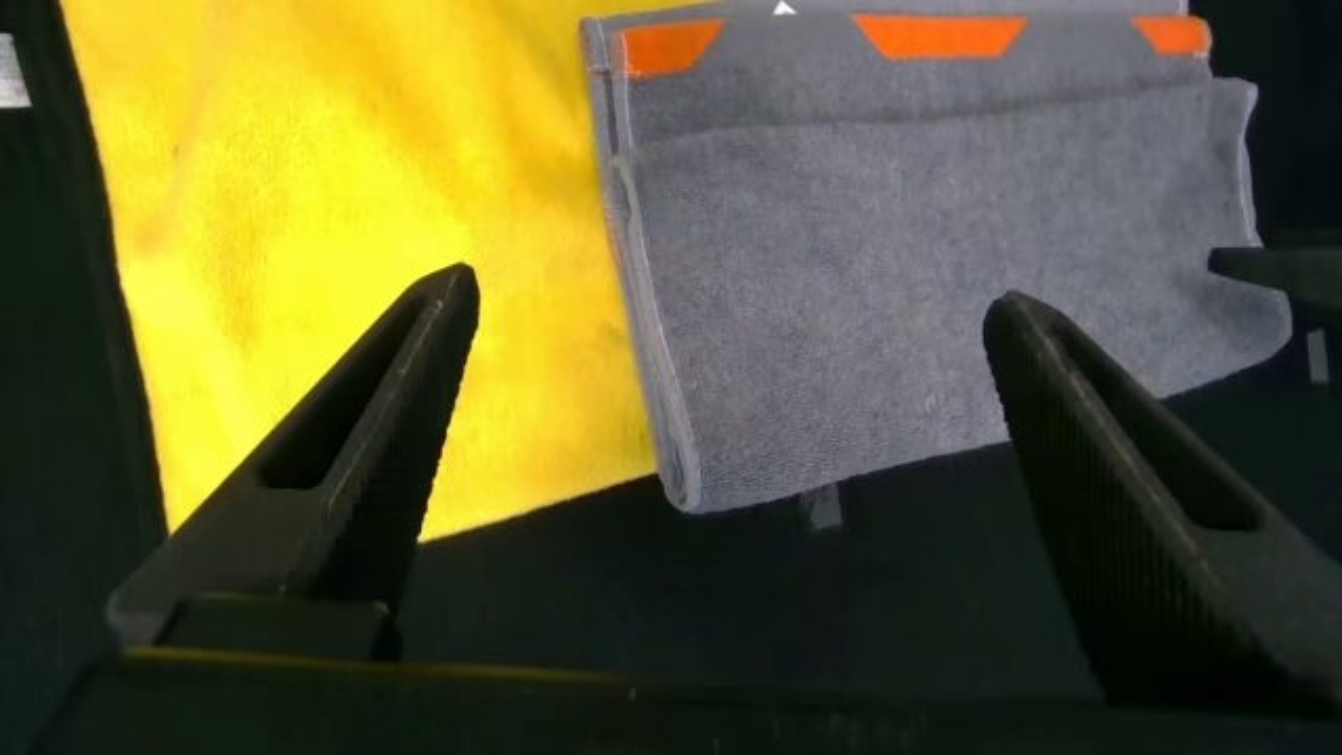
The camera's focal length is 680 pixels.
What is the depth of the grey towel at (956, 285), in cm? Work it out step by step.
Real size ≈ 14.5 cm
Edge pixels: (925, 120), (987, 443)
Size in the image = sqrt((987 - 925)^2 + (443 - 120)^2) = 329 px
Distance from the camera = focal length * real size / size in the image = 680 * 14.5 / 329 = 30.0 cm
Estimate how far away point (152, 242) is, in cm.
23.4
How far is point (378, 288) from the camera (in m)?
0.250
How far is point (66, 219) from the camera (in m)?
0.232
